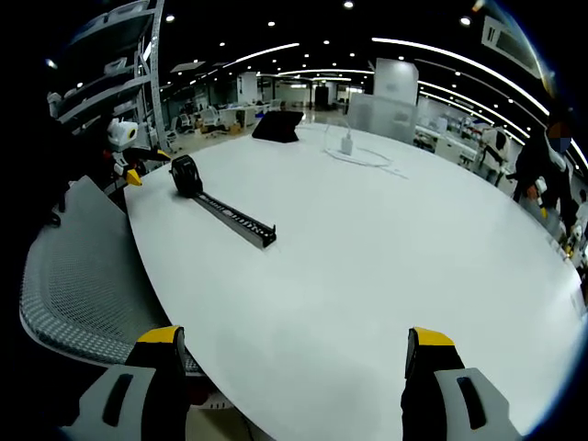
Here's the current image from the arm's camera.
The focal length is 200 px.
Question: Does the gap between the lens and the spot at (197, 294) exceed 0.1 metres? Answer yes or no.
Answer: yes

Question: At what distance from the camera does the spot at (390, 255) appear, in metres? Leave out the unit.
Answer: 0.249

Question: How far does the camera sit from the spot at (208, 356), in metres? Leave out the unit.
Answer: 0.144

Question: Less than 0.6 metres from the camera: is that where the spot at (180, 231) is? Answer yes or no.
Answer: yes

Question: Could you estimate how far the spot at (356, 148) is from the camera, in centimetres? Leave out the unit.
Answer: 65.6

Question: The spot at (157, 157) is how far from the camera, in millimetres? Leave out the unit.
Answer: 386

